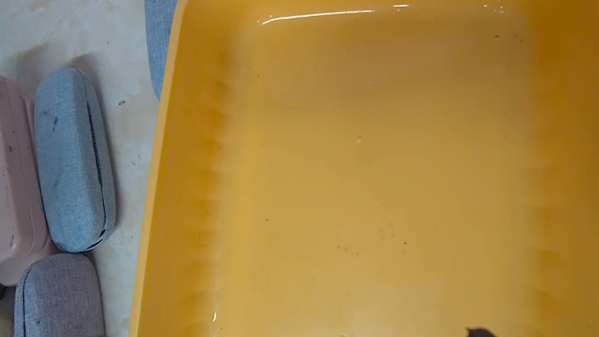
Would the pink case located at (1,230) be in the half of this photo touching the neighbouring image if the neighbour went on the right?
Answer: No
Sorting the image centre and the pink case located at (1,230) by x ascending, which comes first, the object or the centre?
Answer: The object
